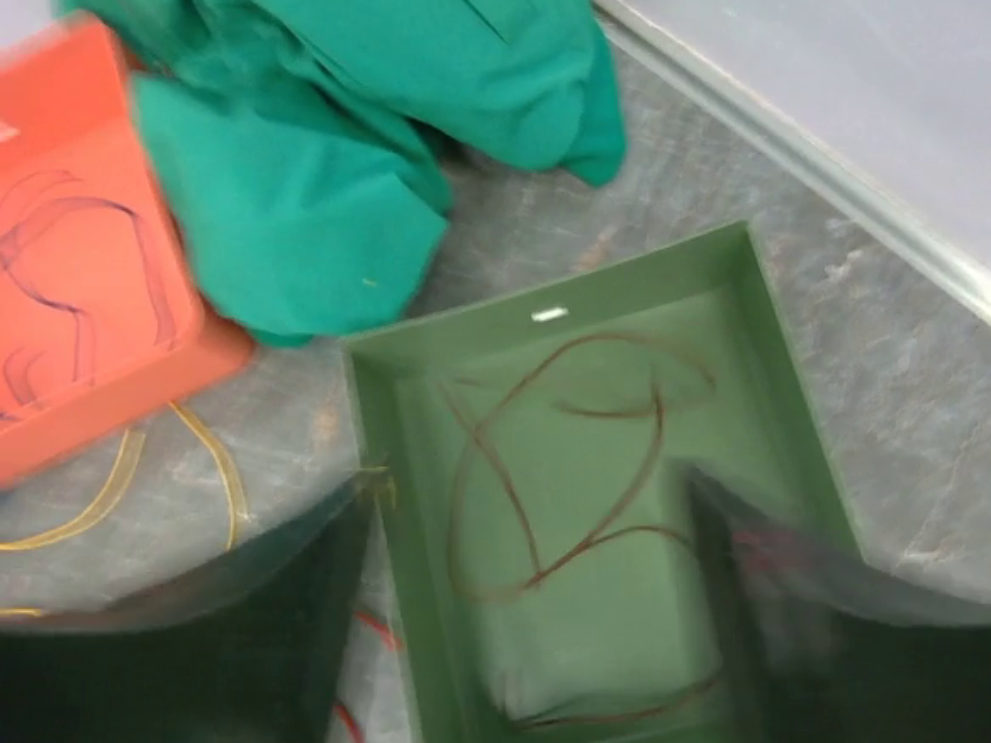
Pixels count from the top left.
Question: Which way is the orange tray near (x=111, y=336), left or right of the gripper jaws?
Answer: Left

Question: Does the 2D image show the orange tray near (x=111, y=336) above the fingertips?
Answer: Yes

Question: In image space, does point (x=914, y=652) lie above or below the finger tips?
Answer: Below

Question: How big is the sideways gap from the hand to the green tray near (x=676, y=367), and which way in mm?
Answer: Right by 70 mm

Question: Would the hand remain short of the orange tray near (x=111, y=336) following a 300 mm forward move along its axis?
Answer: No

